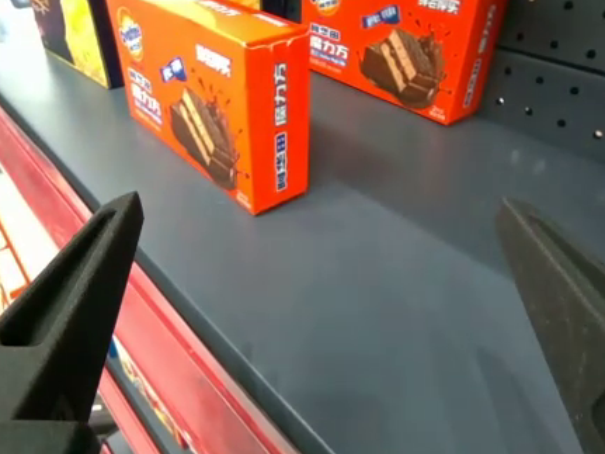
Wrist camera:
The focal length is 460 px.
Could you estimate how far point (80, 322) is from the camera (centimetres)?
Around 8.4cm
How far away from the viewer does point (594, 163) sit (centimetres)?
Around 33.7cm
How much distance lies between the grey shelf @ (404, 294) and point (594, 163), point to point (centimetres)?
Around 20.8cm
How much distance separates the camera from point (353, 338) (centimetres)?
Around 21.1cm
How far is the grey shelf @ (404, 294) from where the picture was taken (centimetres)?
Around 23.2cm
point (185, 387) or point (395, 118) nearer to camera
Point (185, 387)
